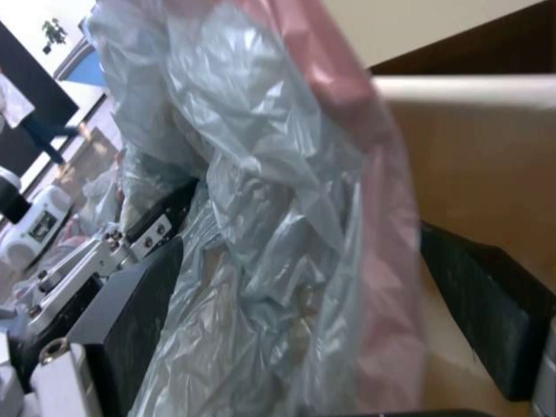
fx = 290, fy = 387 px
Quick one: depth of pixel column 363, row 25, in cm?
32.3
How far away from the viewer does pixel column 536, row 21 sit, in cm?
27.3
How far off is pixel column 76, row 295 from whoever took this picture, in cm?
16.1
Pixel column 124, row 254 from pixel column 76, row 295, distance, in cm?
3.0
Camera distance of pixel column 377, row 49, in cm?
33.3
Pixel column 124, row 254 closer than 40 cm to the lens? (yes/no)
yes
